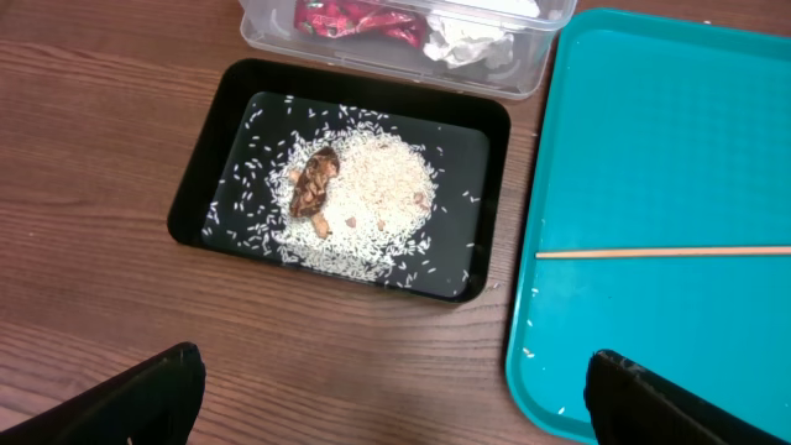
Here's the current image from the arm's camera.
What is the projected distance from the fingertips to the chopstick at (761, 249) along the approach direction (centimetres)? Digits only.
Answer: 23.5
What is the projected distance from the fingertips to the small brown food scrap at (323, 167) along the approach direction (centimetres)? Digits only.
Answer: 28.1
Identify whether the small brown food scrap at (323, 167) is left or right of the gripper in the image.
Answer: left
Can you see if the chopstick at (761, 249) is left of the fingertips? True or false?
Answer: false
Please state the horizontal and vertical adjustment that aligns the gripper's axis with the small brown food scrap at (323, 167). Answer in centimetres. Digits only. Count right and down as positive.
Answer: (-6.7, 4.3)
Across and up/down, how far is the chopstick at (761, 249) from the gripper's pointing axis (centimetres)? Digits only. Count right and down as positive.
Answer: (32.2, 10.2)
